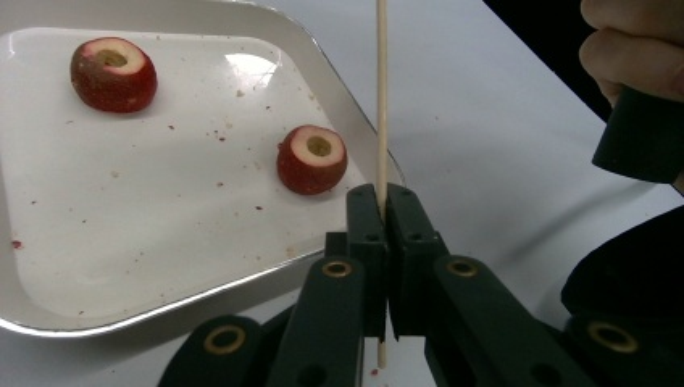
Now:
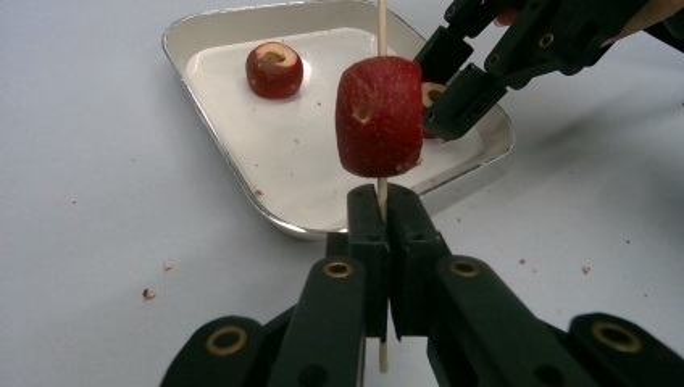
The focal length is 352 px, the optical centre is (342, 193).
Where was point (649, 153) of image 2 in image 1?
[556, 239]
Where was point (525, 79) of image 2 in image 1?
moved
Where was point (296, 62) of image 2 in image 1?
[140, 70]
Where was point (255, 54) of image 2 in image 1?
[83, 49]
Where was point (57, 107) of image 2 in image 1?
out of view
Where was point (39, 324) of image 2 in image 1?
out of view
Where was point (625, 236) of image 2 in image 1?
hidden
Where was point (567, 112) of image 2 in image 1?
[483, 178]
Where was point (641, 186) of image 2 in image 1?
[540, 277]
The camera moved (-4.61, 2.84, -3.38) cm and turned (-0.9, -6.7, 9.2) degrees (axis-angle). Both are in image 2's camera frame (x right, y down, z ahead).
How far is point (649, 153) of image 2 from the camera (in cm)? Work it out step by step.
Match in image 1: (556, 239)
Lens distortion: small
Corrected for the turn = (556, 239) rotated by (0.9, 6.7, -9.2) degrees = (621, 196)
Disparity in y = 196 − 153 = 43 px
Pixels from centre = 196 − 193 = 3 px
Depth = (focal length × move down − pixels from centre × move ahead) ÷ disparity = (352 × 2.84 − 3 × (-3.38)) ÷ 43 = (999.68 − (-10.14)) ÷ 43 = 1009.82 ÷ 43 = 23.5 cm
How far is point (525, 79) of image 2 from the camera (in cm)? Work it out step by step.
Match in image 1: it moved, so can't triangulate
Depth by eye ≈ 14.5 cm
